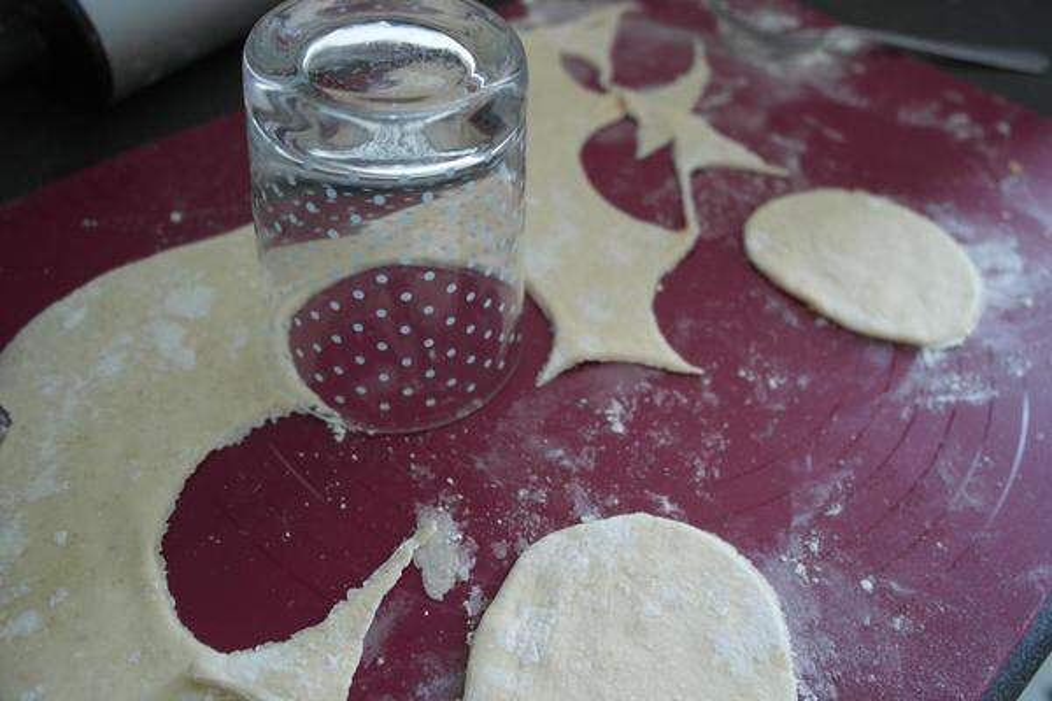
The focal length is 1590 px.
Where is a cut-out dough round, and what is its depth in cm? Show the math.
Location: (868, 265)
Opposite edges: (749, 218), (980, 311)
Apparent size = √((980 - 749)² + (311 - 218)²) = 249 px
Actual size ≈ 8.0 cm
Depth = focal length × actual size / apparent size = 1590 × 8.0 / 249 = 51.1 cm
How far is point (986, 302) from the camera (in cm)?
50.8
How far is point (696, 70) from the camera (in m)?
0.586
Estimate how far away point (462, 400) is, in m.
0.457
